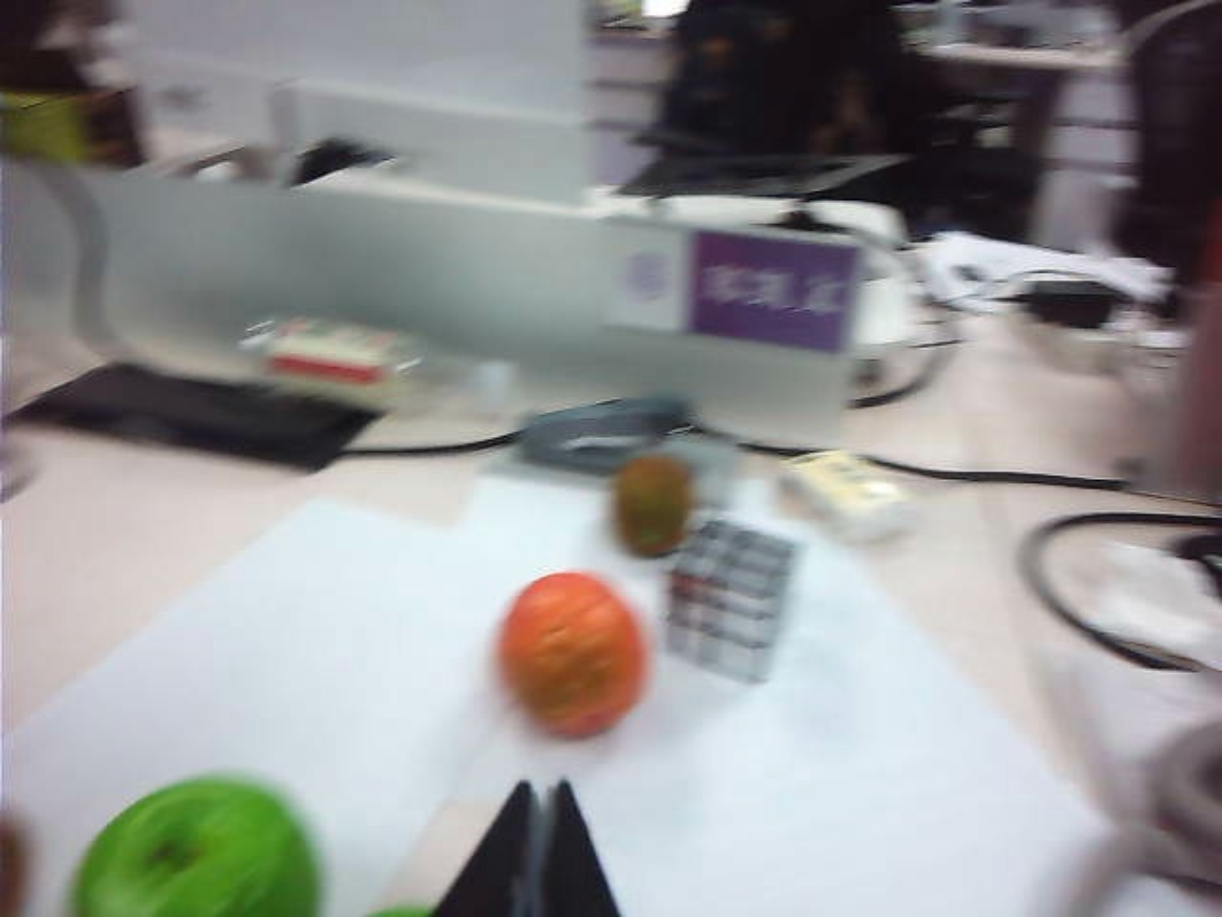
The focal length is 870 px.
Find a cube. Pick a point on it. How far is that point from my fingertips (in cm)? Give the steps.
Where the fingertips would meet: at (540, 793), depth ≈ 9.6 cm
Cube: at (732, 572), depth ≈ 45.0 cm
Ahead = object depth - fingertip depth = 45.0 - 9.6 = 35.4 cm
Right of the fingertips ≈ 6.6 cm
Down from the fingertips ≈ 2.3 cm
Straight-line distance = sqrt(ahead^2 + right^2 + down^2) = sqrt(35.4^2 + 6.6^2 + 2.3^2) = 36.1 cm
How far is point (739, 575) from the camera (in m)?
0.447
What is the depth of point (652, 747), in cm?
42.1
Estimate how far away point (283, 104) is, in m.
0.833
